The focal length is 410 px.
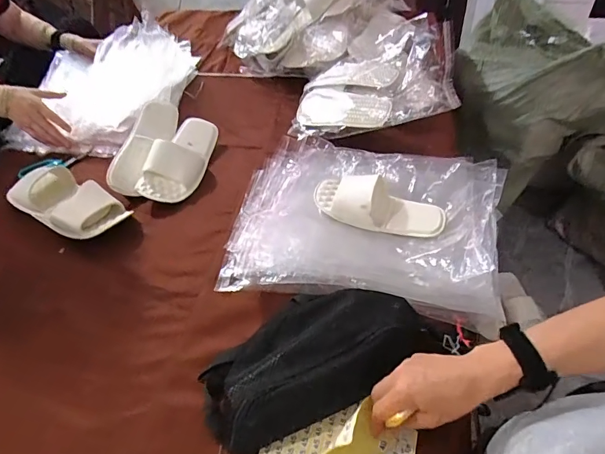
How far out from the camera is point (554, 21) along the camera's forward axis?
1.283 meters

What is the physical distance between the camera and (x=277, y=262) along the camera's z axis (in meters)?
0.620

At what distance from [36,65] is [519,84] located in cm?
142.5

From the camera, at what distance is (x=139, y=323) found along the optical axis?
0.628 m

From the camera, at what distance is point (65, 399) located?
558mm

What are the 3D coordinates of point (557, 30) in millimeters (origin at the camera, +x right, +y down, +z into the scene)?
(838, -646, 1303)

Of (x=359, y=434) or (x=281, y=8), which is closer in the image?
(x=359, y=434)

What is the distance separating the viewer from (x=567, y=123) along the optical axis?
4.019 feet

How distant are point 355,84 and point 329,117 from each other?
10.0cm

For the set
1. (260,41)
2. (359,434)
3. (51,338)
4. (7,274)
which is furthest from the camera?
(260,41)

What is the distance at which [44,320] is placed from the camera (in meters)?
0.643

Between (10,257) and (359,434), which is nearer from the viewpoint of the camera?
(359,434)

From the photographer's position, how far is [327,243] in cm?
64.6

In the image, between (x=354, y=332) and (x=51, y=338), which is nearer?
(x=354, y=332)

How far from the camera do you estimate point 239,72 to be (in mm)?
1108

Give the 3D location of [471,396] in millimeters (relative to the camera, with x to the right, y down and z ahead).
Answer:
(171, 171, 404)

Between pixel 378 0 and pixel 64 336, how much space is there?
102.8 centimetres

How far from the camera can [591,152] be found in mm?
1374

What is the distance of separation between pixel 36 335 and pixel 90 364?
0.106m

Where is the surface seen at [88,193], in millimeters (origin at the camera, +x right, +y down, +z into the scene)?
(-383, -61, 764)

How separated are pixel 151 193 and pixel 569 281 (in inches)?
59.79

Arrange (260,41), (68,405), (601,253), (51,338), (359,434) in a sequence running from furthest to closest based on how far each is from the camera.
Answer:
1. (601,253)
2. (260,41)
3. (51,338)
4. (68,405)
5. (359,434)

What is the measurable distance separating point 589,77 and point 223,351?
1236 millimetres
